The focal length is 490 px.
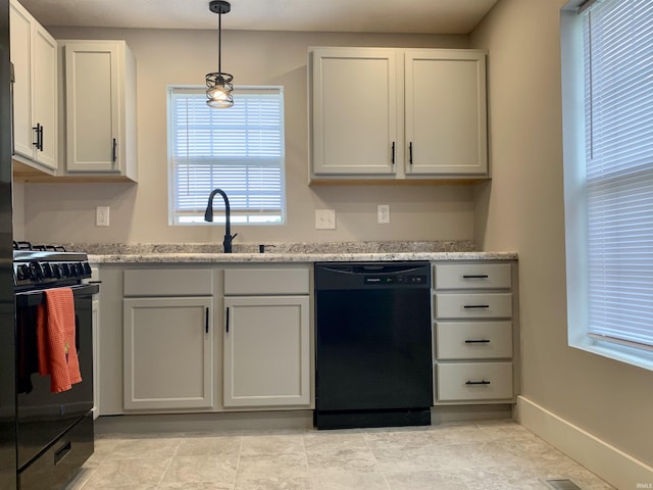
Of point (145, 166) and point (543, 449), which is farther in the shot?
point (145, 166)

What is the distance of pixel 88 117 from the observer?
278 centimetres

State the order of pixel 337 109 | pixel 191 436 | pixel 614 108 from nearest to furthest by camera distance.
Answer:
pixel 614 108, pixel 191 436, pixel 337 109

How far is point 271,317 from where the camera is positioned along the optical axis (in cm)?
248

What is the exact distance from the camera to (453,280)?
2.56 meters

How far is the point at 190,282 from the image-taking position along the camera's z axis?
246 centimetres

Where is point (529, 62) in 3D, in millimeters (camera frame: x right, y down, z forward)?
(1013, -911, 2451)

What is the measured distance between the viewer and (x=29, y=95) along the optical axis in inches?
97.1

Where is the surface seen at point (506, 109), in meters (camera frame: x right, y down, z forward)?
(0.99, -0.75, 2.71)

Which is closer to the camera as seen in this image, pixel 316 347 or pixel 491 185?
pixel 316 347

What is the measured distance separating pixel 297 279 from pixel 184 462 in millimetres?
976

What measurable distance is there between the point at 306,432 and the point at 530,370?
3.83 ft

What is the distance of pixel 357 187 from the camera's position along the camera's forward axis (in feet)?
10.3

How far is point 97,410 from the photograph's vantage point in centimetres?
238

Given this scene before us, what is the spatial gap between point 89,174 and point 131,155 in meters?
0.26

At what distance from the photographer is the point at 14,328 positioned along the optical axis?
4.70 ft

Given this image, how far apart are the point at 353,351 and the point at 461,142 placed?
4.60 feet

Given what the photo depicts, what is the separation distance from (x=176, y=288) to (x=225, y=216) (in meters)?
0.71

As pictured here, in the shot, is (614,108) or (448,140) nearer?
(614,108)

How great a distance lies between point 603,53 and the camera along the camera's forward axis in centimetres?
201

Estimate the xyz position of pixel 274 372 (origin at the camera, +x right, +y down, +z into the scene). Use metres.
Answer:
(-0.26, 0.64, 2.47)

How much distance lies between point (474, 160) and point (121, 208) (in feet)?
7.15

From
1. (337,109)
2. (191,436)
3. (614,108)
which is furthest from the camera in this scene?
(337,109)
